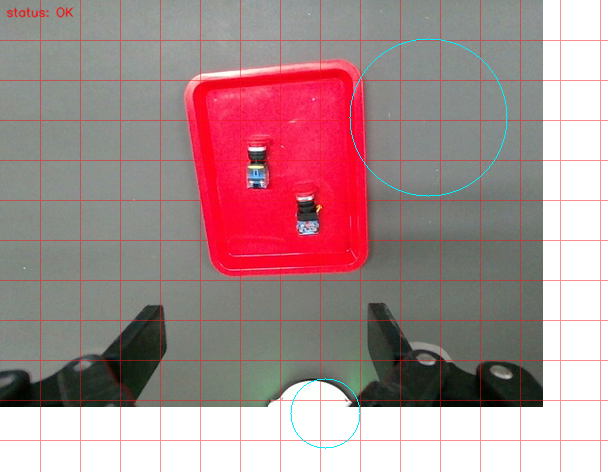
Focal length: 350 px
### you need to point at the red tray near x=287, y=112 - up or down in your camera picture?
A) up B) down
A)

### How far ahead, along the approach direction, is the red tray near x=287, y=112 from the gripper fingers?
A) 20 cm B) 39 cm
B)

